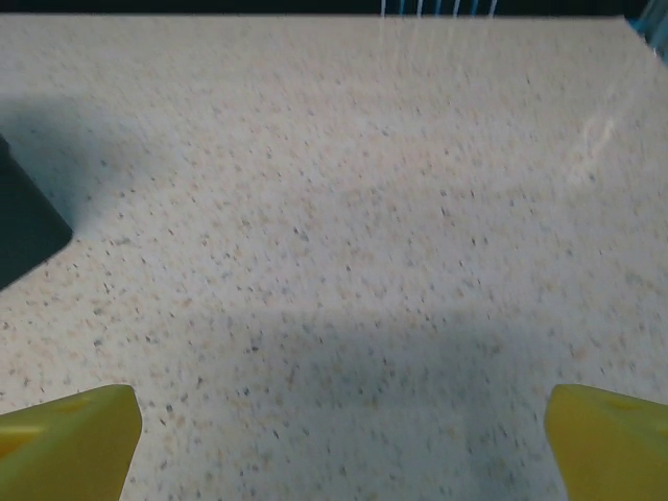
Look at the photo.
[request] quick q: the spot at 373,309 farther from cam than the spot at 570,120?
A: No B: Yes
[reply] A
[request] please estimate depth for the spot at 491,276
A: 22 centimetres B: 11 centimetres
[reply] A
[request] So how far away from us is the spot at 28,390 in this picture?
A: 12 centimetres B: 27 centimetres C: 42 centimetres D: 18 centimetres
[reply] D
